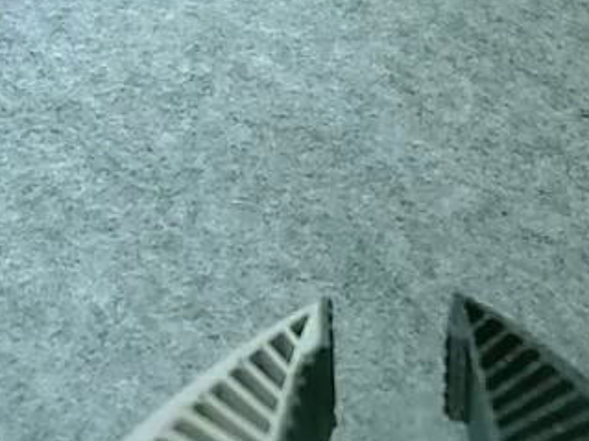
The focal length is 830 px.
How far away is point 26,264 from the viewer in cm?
22.4

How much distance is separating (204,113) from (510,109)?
100 millimetres

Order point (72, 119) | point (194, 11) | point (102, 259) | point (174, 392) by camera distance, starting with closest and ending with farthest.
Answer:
point (174, 392) < point (102, 259) < point (72, 119) < point (194, 11)

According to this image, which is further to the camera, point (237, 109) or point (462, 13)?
point (462, 13)

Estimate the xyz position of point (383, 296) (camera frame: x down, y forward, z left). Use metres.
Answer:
(0.020, 0.224, -0.024)

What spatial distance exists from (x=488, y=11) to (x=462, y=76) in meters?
0.040

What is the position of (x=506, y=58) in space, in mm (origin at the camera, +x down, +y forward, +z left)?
(-58, 288, -75)

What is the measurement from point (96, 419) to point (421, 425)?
0.076 metres

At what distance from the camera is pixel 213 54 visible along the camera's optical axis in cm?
27.6

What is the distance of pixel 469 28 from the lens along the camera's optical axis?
0.296 m

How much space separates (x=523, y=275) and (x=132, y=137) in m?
0.121

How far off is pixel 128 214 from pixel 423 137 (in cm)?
9.3

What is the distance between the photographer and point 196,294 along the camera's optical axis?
0.726 ft

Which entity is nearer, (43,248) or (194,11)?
(43,248)

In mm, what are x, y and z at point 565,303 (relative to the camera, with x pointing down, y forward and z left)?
(23, 226, -75)

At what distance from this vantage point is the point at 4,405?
0.660ft

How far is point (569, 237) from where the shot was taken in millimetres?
241

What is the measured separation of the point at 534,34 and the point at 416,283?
0.407ft

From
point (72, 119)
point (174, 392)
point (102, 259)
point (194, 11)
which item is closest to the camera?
point (174, 392)

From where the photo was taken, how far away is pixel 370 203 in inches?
9.56

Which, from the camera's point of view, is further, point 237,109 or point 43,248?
point 237,109

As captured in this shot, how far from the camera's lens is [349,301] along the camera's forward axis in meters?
0.223

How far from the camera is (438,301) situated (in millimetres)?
224
